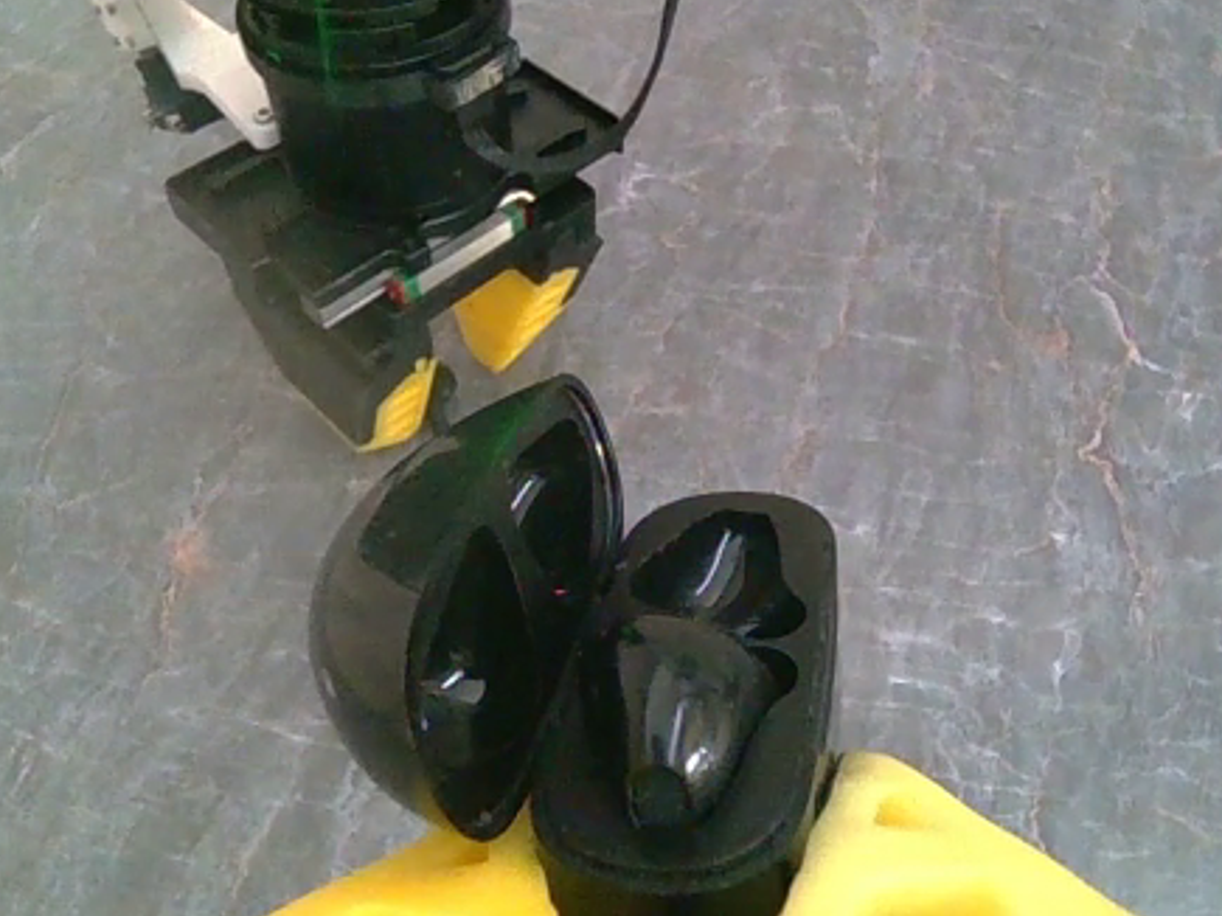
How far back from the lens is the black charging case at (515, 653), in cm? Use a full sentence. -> The camera is separated from the black charging case at (515, 653) by 8.3 cm.
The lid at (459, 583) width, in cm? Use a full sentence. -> The physical width of the lid at (459, 583) comes out to 2.1 cm.
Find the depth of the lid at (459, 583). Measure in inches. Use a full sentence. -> The lid at (459, 583) appears at a camera distance of 3.1 in.
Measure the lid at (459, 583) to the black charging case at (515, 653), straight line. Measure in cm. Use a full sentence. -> The lid at (459, 583) and the black charging case at (515, 653) sit about 0.8 cm from each other.
